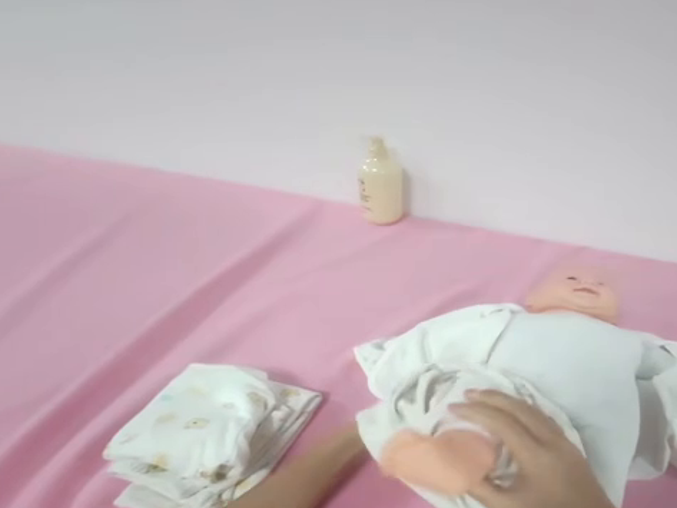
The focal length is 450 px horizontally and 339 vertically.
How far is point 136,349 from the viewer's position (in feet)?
1.816

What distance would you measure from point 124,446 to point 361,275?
39.9 cm

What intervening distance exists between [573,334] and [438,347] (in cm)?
14.6

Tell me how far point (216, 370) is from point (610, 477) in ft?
1.270

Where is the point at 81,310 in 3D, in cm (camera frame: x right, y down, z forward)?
(-31.9, 10.3, 65.0)

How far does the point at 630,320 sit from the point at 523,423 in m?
0.452

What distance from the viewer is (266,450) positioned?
0.389 m

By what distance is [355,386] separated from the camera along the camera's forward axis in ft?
1.551

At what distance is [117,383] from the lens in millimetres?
506

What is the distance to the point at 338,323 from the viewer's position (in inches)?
22.61

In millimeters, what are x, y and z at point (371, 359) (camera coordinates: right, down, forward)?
(31, 150, 479)

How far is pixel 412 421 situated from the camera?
0.316m

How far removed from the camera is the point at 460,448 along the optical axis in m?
0.212

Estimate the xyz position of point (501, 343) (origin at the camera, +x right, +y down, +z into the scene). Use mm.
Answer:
(167, 118, 437)

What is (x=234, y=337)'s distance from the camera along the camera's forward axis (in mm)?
562

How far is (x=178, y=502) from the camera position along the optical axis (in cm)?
34.9
